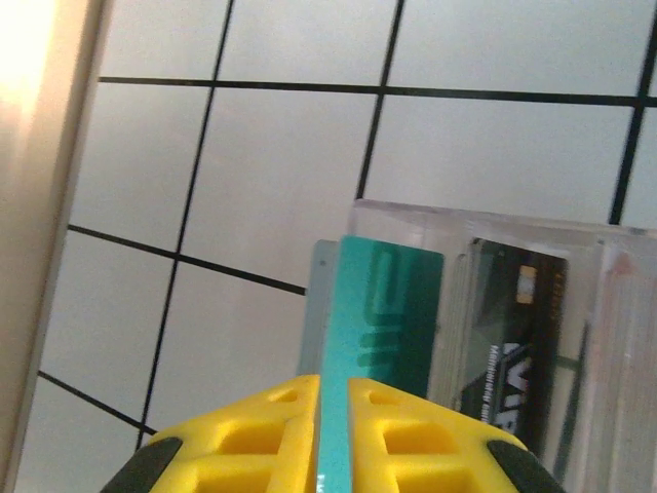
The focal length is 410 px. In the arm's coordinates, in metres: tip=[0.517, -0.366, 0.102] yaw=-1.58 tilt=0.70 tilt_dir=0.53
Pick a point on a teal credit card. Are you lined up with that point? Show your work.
Teal credit card: at (384, 308)
Where the gripper would land if lowered vertically: (362, 380)
Error right in the picture ≈ 0.005 m
Error up in the picture ≈ 0.020 m
Picture right, in the arm's axes = (cos(yaw), sin(yaw)) = (cos(-1.58), sin(-1.58)) = (-0.009, -1.000)
Picture up, in the arm's axes = (-sin(yaw), cos(yaw)) = (1.000, -0.009)
Move = error right * picture right + error up * picture up = 0.005 * (-0.009, -1.000) + 0.020 * (1.000, -0.009) = (0.020, -0.005) m
New position = tip + move = (0.517, -0.366) + (0.020, -0.005) = (0.537, -0.371) m
Length of the move = sqrt(0.020^2 + (-0.005)^2) = 0.021 m
Lined up (within 0.02 m)? 0.021 >= 0.02, so no
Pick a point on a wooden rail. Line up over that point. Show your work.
Wooden rail: at (40, 205)
Where the gripper would land if lowered vertically: (362, 380)
Error right in the picture ≈ -0.259 m
Error up in the picture ≈ 0.089 m
Picture right, in the arm's axes = (cos(yaw), sin(yaw)) = (cos(-1.58), sin(-1.58)) = (-0.009, -1.000)
Picture up, in the arm's axes = (-sin(yaw), cos(yaw)) = (1.000, -0.009)
Move = error right * picture right + error up * picture up = -0.259 * (-0.009, -1.000) + 0.089 * (1.000, -0.009) = (0.091, 0.258) m
New position = tip + move = (0.517, -0.366) + (0.091, 0.258) = (0.608, -0.108) m
Length of the move = sqrt(0.091^2 + 0.258^2) = 0.274 m
Lined up before the move (within 0.02 m)? 0.274 >= 0.02, so no
